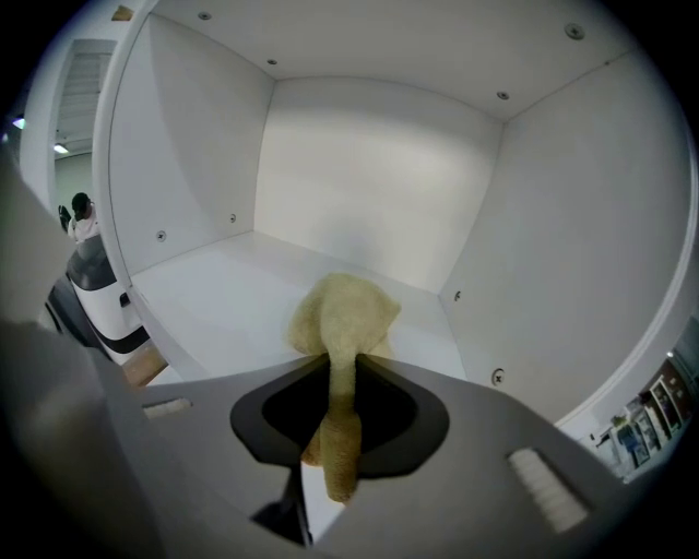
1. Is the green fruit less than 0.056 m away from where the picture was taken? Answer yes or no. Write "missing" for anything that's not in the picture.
missing
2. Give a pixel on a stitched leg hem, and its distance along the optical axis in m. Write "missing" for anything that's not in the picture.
missing
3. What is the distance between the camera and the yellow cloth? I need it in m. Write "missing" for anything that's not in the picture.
0.108
